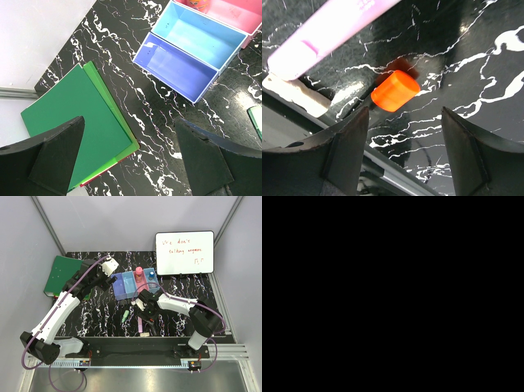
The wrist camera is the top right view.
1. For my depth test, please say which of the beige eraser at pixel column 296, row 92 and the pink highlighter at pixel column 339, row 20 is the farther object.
beige eraser
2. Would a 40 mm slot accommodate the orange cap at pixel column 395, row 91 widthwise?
yes
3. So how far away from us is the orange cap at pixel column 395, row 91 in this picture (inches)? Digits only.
5.2
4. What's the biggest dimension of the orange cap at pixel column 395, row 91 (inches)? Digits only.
1.4
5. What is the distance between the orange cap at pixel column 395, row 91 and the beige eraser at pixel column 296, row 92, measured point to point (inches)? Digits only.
3.4
